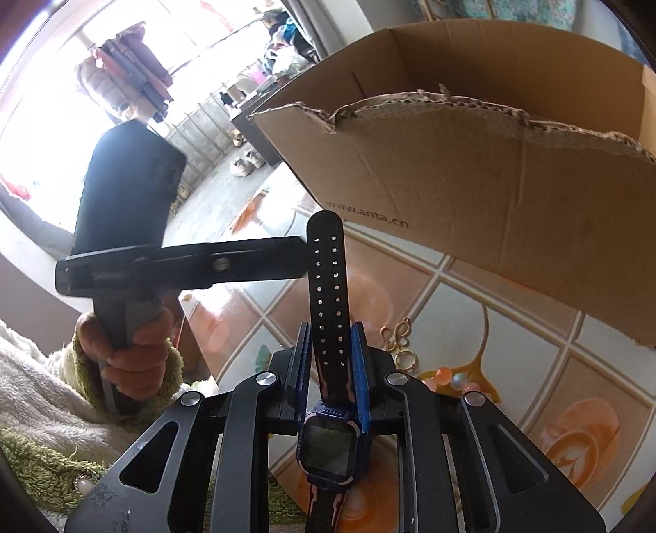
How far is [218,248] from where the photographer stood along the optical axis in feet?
0.313

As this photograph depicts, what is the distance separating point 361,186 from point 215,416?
13.6cm

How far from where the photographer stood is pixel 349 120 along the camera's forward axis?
0.314ft

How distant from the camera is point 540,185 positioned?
2.43 inches

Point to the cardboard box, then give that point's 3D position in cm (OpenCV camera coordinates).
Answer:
[471, 164], at (5.0, -3.9, 7.8)

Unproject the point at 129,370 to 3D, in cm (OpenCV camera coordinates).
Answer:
(-13.1, 6.5, 11.0)

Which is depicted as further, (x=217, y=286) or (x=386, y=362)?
(x=217, y=286)

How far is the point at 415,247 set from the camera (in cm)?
16.8

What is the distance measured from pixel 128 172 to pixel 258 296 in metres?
0.147

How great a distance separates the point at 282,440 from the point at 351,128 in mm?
187

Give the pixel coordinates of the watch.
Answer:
(329, 443)

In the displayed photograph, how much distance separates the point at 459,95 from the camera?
21.7cm

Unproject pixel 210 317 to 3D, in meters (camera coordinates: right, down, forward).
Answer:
(-0.126, 0.049, 0.230)

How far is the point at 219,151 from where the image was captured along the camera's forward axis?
6.592 ft

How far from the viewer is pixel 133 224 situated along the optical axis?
118 millimetres

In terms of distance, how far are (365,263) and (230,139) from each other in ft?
8.014

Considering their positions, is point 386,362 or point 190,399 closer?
point 190,399

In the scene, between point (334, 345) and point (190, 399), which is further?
point (334, 345)

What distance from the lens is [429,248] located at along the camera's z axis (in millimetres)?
162
